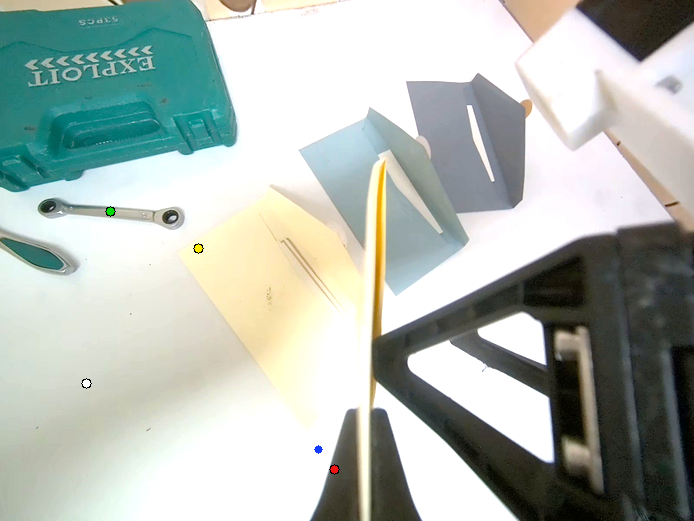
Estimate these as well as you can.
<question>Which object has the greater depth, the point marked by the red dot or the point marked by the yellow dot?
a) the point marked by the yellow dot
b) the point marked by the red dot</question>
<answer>a</answer>
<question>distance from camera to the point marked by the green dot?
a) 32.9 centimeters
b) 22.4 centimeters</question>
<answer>a</answer>
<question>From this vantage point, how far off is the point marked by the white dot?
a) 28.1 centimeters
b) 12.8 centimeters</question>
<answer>a</answer>
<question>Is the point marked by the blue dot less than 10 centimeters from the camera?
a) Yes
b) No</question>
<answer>b</answer>
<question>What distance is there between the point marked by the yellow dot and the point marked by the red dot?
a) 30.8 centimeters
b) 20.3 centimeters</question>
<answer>a</answer>
